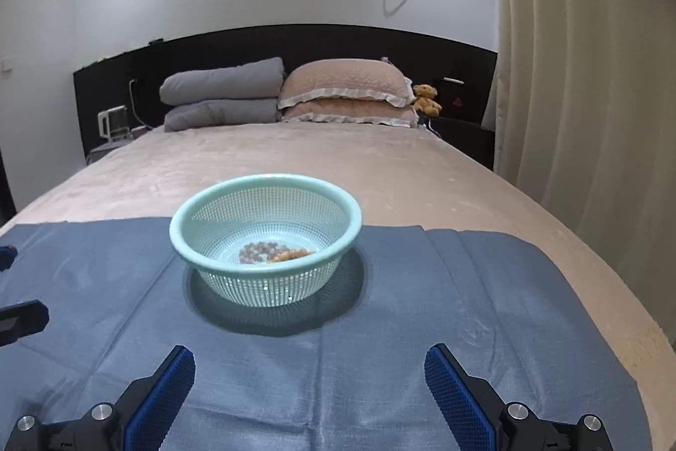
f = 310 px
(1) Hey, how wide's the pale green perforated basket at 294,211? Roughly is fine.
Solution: about 171 mm
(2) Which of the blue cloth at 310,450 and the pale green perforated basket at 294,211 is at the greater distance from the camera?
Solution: the pale green perforated basket
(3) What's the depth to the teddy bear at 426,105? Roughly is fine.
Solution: about 1436 mm
